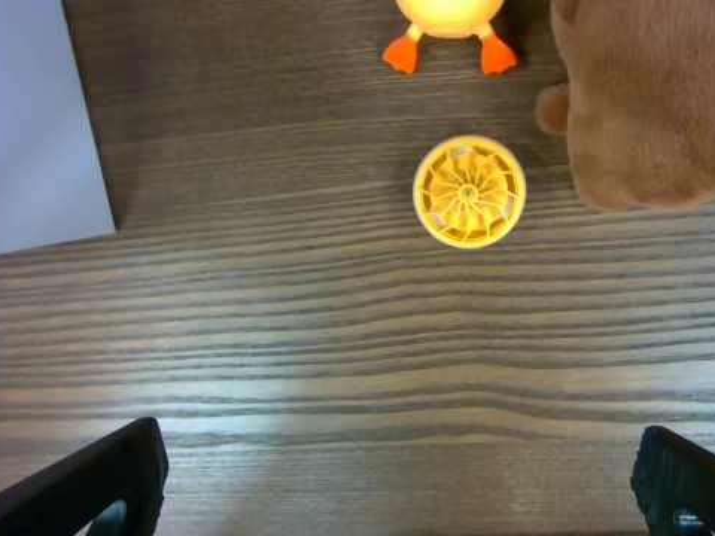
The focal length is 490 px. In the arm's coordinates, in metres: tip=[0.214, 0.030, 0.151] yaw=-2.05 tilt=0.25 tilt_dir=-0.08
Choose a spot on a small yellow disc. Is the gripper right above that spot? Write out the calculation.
Small yellow disc: at (469, 176)
Spot straight below the gripper: (440, 271)
Gap right in the picture ≈ 0.014 m
Gap up in the picture ≈ 0.050 m
Picture right, in the arm's axes = (cos(yaw), sin(yaw)) = (cos(-2.05), sin(-2.05)) = (-0.461, -0.887)
Picture up, in the arm's axes = (-sin(yaw), cos(yaw)) = (0.887, -0.461)
Move = gap right × picture right + gap up × picture up = 0.014 × (-0.461, -0.887) + 0.050 × (0.887, -0.461) = (0.038, -0.035) m
Target = tip + move = (0.214, 0.030) + (0.038, -0.035) = (0.252, -0.005) m
Length of the move = √(0.038² + (-0.035)²) = 0.052 m
Lined up (within 0.02 m)? 0.052 ≥ 0.02, so no
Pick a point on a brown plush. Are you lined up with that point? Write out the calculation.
Brown plush: at (691, 109)
Spot straight below the gripper: (440, 271)
Gap right in the picture ≈ 0.084 m
Gap up in the picture ≈ 0.072 m
Picture right, in the arm's axes = (cos(yaw), sin(yaw)) = (cos(-2.05), sin(-2.05)) = (-0.461, -0.887)
Picture up, in the arm's axes = (-sin(yaw), cos(yaw)) = (0.887, -0.461)
Move = gap right × picture right + gap up × picture up = 0.084 × (-0.461, -0.887) + 0.072 × (0.887, -0.461) = (0.025, -0.108) m
Target = tip + move = (0.214, 0.030) + (0.025, -0.108) = (0.239, -0.078) m
Length of the move = √(0.025² + (-0.108)²) = 0.111 m
Lined up (within 0.02 m)? 0.111 ≥ 0.02, so no
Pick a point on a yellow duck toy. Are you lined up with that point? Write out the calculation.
Yellow duck toy: at (461, 21)
Spot straight below the gripper: (440, 271)
Gap right in the picture ≈ 0.008 m
Gap up in the picture ≈ 0.112 m
Picture right, in the arm's axes = (cos(yaw), sin(yaw)) = (cos(-2.05), sin(-2.05)) = (-0.461, -0.887)
Picture up, in the arm's axes = (-sin(yaw), cos(yaw)) = (0.887, -0.461)
Move = gap right × picture right + gap up × picture up = 0.008 × (-0.461, -0.887) + 0.112 × (0.887, -0.461) = (0.096, -0.059) m
Target = tip + move = (0.214, 0.030) + (0.096, -0.059) = (0.310, -0.029) m
Length of the move = √(0.096² + (-0.059)²) = 0.113 m
Lined up (within 0.02 m)? 0.113 ≥ 0.02, so no
